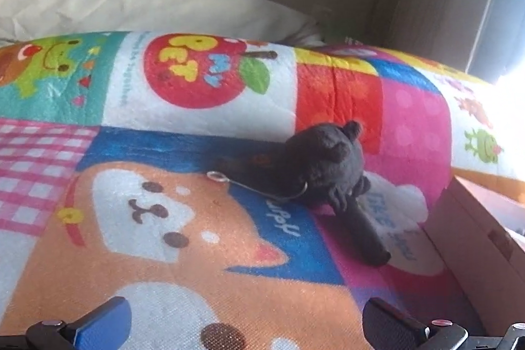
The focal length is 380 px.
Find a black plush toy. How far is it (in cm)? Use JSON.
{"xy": [317, 167], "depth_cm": 29.9}
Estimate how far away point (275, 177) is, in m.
0.331
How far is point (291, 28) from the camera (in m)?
0.907
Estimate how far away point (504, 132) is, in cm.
42.6
